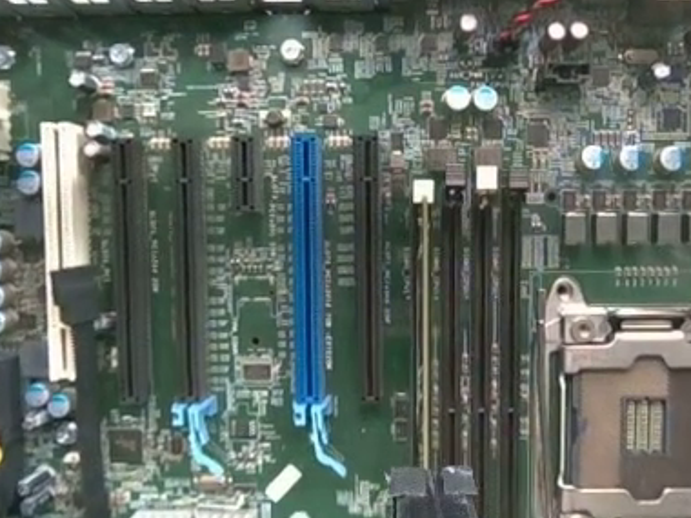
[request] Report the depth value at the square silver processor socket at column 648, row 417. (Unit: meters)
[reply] 0.246 meters
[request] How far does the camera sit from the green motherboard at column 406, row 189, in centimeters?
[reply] 25.0 centimeters
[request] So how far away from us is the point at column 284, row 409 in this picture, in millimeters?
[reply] 258 millimeters
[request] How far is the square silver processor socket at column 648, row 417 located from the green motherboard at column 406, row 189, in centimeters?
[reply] 11.7 centimeters
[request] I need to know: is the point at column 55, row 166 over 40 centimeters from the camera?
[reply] No
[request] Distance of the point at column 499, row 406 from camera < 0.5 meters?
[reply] Yes
